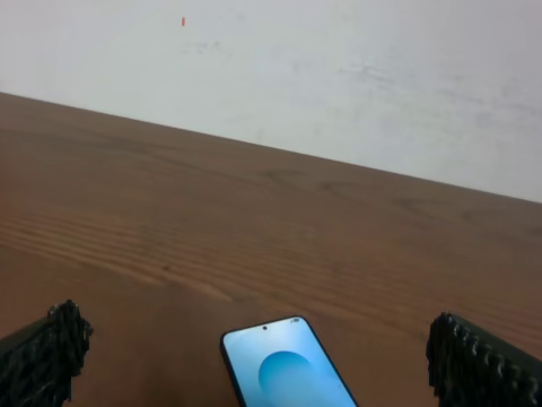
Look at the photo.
To line the gripper up with the phone at (282,372) in its own frame, it must move 15 cm down.
Seen from the wrist camera, the phone at (282,372) is offset from the fingertips by 2 cm to the right.
The approach-axis offset between the TCP and the phone at (282,372) is 11 cm.
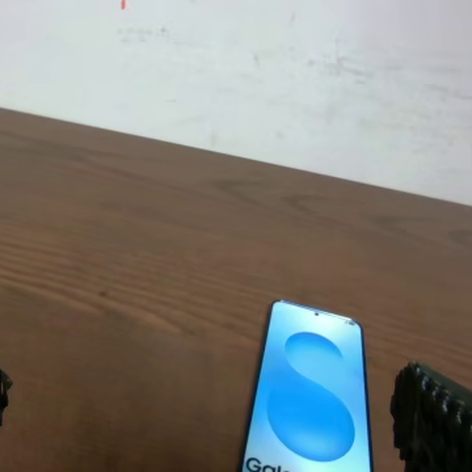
To line the gripper up with the phone at (308,437) in its own frame, it must move 15 cm down.
Seen from the wrist camera, the phone at (308,437) is offset from the fingertips by 7 cm to the right.
The approach-axis offset between the TCP and the phone at (308,437) is 10 cm.
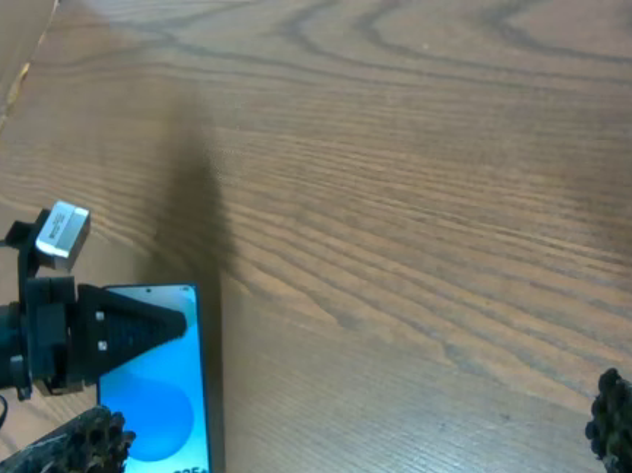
Seen from the wrist camera, the phone at (149,389) is offset from the fingertips by 14 cm to the left.
The approach-axis offset between the TCP and the phone at (149,389) is 20 cm.
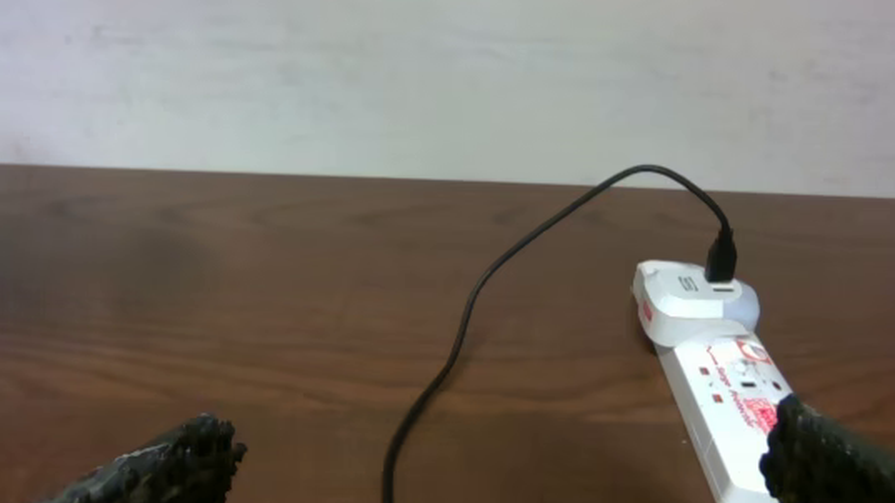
Seen from the wrist camera, the white adapter at (699,315) is offset from the fingertips by 13 cm to the right.
The approach-axis offset between the TCP and the white adapter at (699,315) is 21 cm.
